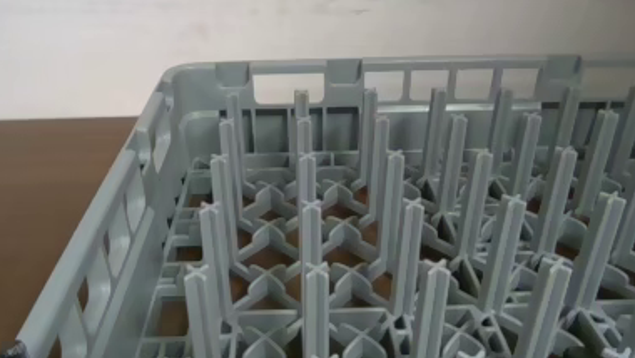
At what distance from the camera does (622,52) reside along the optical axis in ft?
2.06

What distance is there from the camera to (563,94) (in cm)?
48.3

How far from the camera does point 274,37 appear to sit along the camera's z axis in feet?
1.94

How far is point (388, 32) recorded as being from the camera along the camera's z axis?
1.966 feet

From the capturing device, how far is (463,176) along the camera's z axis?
480 millimetres

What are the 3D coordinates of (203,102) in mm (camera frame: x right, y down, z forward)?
(-102, -67, 474)

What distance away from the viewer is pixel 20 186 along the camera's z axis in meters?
0.49

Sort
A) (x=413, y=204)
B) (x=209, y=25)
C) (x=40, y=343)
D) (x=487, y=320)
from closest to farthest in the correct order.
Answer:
(x=40, y=343)
(x=413, y=204)
(x=487, y=320)
(x=209, y=25)

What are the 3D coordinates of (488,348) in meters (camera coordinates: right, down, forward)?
(0.095, 0.095, 0.308)

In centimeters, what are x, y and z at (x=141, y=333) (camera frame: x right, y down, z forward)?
(-10.1, 8.9, 30.6)

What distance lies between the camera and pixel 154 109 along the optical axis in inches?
15.04

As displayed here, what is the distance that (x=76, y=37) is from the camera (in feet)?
1.89

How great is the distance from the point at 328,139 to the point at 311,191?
0.10m

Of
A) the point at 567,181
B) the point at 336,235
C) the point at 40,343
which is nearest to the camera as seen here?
the point at 40,343

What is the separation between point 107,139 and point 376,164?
30.3 cm

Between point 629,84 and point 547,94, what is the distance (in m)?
0.08

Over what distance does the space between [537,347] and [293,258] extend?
6.53 inches

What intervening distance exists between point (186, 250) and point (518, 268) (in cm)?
22.8

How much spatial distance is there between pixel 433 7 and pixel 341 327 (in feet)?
1.32

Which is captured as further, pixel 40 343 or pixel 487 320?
pixel 487 320

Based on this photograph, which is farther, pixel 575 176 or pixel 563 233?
pixel 575 176

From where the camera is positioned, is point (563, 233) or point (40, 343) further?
point (563, 233)

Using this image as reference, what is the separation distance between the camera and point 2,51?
22.79 inches
